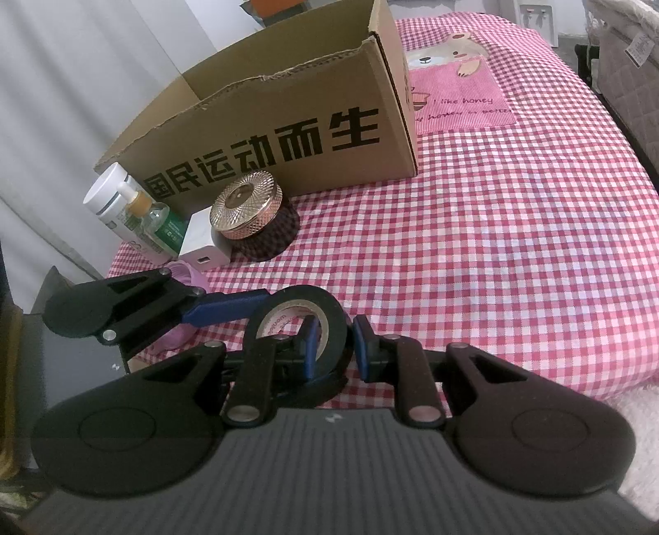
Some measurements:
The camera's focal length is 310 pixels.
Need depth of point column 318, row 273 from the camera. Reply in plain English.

The depth of point column 318, row 273 is 0.204 meters.

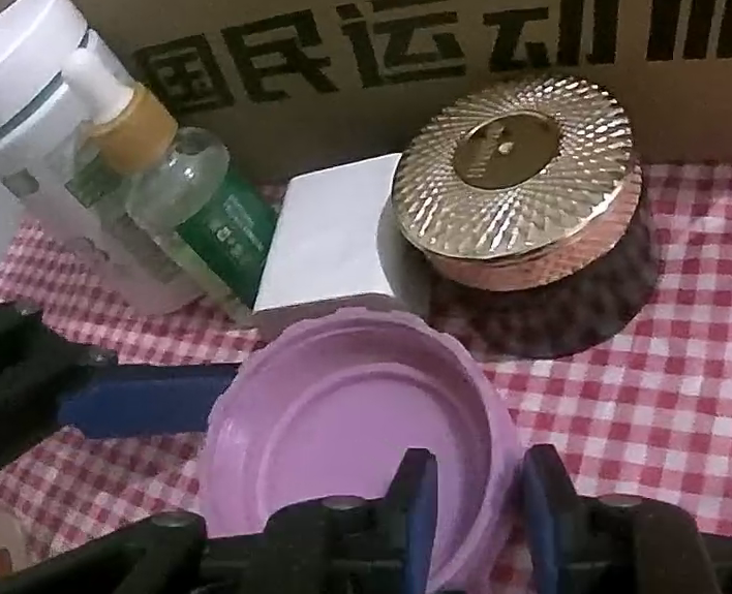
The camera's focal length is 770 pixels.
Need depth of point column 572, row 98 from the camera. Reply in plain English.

The depth of point column 572, row 98 is 0.169 meters.

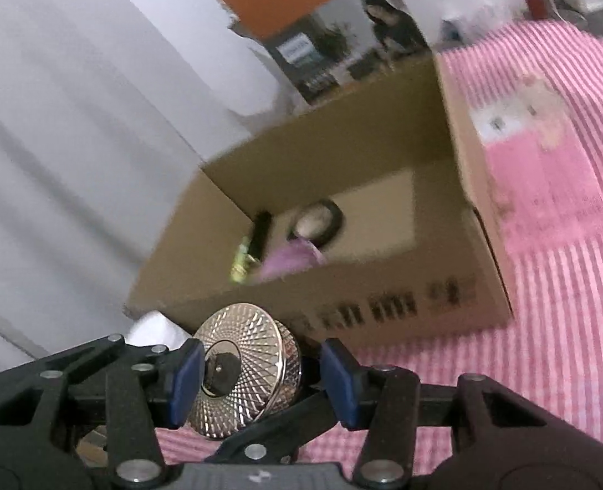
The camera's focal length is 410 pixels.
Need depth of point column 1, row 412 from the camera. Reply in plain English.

The depth of point column 1, row 412 is 0.062 meters.

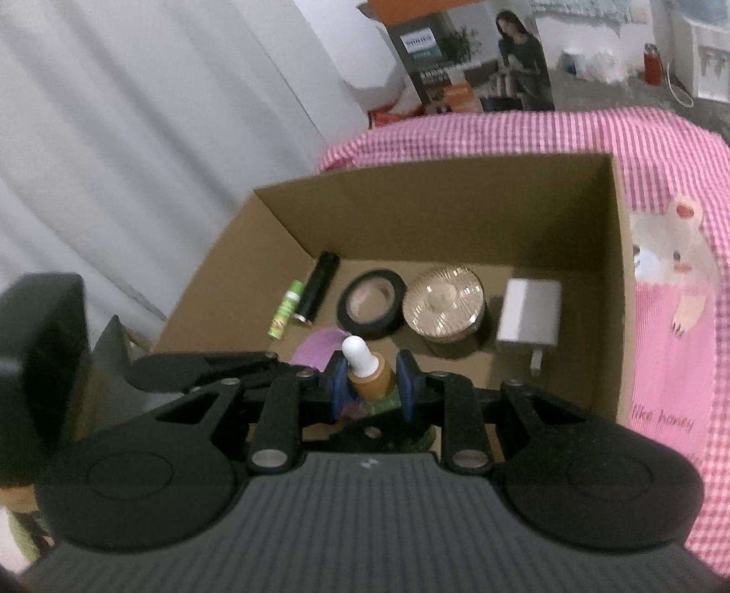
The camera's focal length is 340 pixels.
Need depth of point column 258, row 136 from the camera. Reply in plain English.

The depth of point column 258, row 136 is 1.246 meters.

